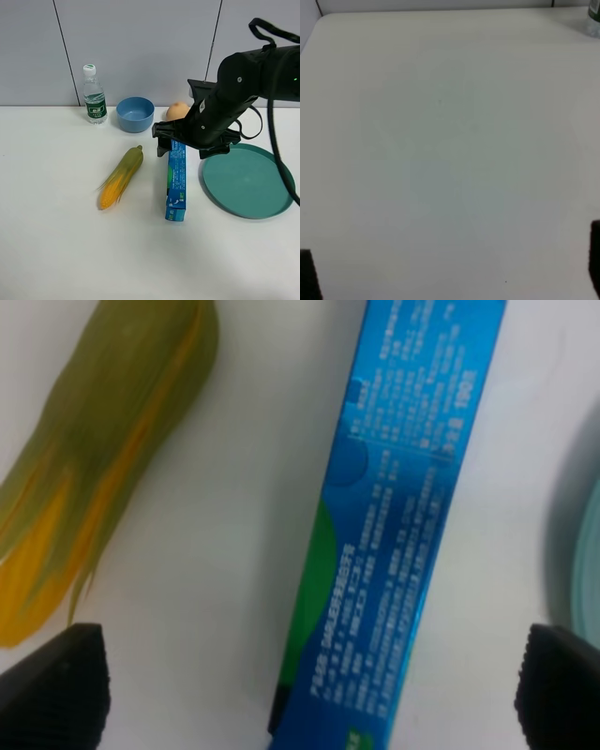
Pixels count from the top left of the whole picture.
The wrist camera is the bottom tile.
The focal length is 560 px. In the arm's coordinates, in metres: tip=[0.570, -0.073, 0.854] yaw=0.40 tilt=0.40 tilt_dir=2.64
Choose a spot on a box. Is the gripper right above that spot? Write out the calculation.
Box: at (395, 516)
Going straight down, the gripper lands at: (363, 608)
Gap right in the picture ≈ 0.010 m
Gap up in the picture ≈ 0.029 m
Picture right, in the arm's axes = (cos(yaw), sin(yaw)) = (cos(0.40), sin(0.40)) = (0.921, 0.389)
Picture up, in the arm's axes = (-sin(yaw), cos(yaw)) = (-0.389, 0.921)
Move = gap right × picture right + gap up × picture up = 0.010 × (0.921, 0.389) + 0.029 × (-0.389, 0.921) = (-0.002, 0.031) m
Target = tip + move = (0.570, -0.073) + (-0.002, 0.031) = (0.568, -0.042) m
Distance to move = √((-0.002)² + 0.031²) = 0.031 m
Lined up (within 0.02 m)? 0.031 ≥ 0.02, so no
